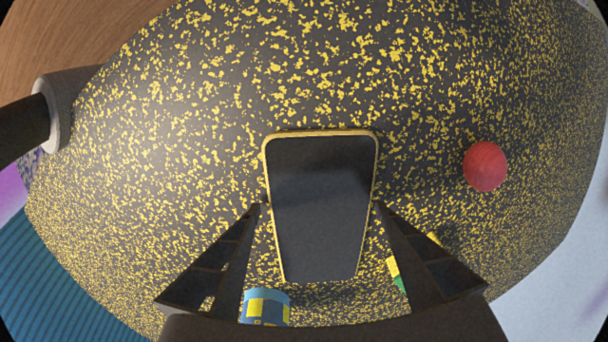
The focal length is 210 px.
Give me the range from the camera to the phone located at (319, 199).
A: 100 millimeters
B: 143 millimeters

B

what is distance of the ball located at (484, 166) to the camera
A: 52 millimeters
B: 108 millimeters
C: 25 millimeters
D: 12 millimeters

B

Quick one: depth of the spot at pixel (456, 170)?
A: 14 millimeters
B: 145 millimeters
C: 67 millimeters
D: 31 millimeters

B

